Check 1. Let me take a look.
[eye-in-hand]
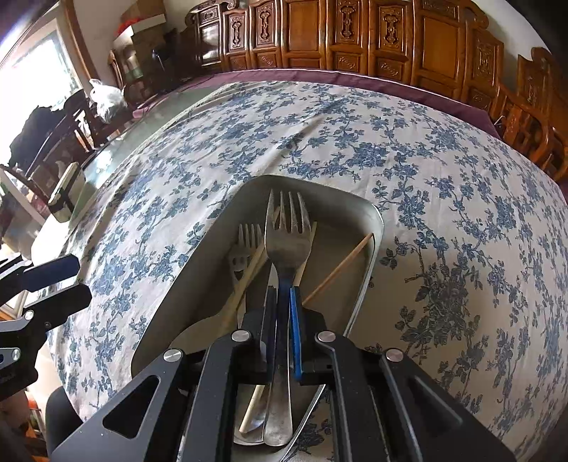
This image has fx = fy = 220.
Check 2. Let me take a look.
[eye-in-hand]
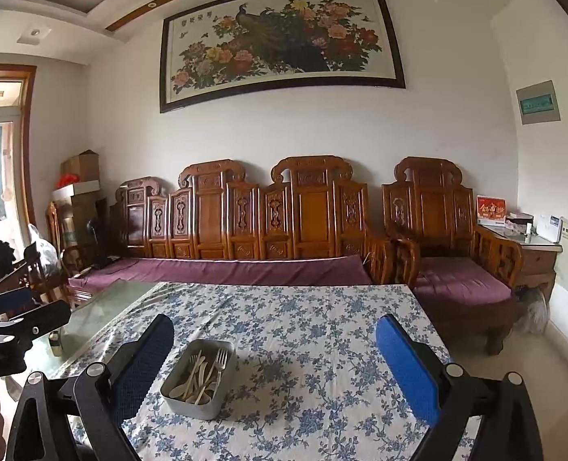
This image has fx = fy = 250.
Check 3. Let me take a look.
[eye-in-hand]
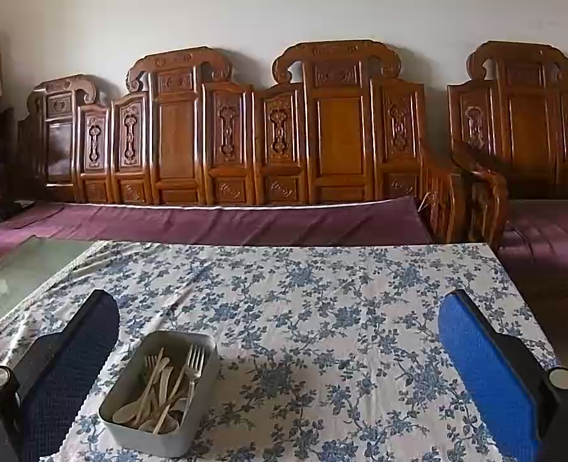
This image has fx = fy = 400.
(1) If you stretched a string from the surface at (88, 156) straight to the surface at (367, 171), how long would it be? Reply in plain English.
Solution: As the crow flies, the surface at (88, 156) to the surface at (367, 171) is 52.4 inches.
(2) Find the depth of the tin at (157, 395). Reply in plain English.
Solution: From the viewpoint of this photo, the tin at (157, 395) is 20.8 inches away.
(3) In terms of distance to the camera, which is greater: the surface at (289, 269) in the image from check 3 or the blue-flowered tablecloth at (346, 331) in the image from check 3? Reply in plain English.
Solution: Checking the surface at (289, 269) in the image from check 3 against the blue-flowered tablecloth at (346, 331) in the image from check 3, the farther from the camera turns out to be the surface at (289, 269) in the image from check 3.
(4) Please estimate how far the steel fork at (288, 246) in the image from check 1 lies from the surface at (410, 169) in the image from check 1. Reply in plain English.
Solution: From the steel fork at (288, 246) in the image from check 1 to the surface at (410, 169) in the image from check 1 it is 9.0 inches.
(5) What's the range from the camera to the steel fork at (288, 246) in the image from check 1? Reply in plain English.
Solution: The image puts the steel fork at (288, 246) in the image from check 1 at a depth of 4.8 inches.
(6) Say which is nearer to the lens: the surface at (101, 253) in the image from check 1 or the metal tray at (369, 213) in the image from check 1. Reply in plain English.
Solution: Of the surface at (101, 253) in the image from check 1 and the metal tray at (369, 213) in the image from check 1, the lower depth value goes to the metal tray at (369, 213) in the image from check 1.
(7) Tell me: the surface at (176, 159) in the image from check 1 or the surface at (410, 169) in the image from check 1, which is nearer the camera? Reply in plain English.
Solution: Weighing the surface at (176, 159) in the image from check 1 against the surface at (410, 169) in the image from check 1 for camera distance, the nearer is the surface at (410, 169) in the image from check 1.
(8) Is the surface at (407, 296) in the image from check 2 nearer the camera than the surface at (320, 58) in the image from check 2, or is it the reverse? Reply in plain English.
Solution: Of the surface at (407, 296) in the image from check 2 and the surface at (320, 58) in the image from check 2, nearest the camera position is the surface at (407, 296) in the image from check 2.
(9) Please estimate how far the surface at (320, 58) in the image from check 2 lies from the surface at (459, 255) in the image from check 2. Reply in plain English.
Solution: The estimated distance from the surface at (459, 255) in the image from check 2 to the surface at (320, 58) in the image from check 2 is 64.0 inches.
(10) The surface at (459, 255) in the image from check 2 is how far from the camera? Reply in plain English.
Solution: The surface at (459, 255) in the image from check 2 lies at roughly 54.5 inches from the camera.
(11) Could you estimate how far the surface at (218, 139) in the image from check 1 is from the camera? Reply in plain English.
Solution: Seen from the camera, the surface at (218, 139) in the image from check 1 lies at a depth of 13.4 inches.
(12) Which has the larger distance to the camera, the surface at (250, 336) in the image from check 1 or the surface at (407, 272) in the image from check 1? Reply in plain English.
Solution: Comparing the surface at (407, 272) in the image from check 1 and the surface at (250, 336) in the image from check 1, the more distant object is the surface at (407, 272) in the image from check 1.
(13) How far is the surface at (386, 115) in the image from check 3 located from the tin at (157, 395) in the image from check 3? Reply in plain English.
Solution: The estimated distance from the tin at (157, 395) in the image from check 3 to the surface at (386, 115) in the image from check 3 is 51.8 inches.
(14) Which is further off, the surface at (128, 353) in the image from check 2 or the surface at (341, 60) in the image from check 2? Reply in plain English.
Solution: Between the surface at (128, 353) in the image from check 2 and the surface at (341, 60) in the image from check 2, the one lying at greater depth is the surface at (341, 60) in the image from check 2.
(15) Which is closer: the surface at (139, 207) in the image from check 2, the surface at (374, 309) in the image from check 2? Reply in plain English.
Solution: Of the surface at (139, 207) in the image from check 2 and the surface at (374, 309) in the image from check 2, the camera is closer to the surface at (374, 309) in the image from check 2.
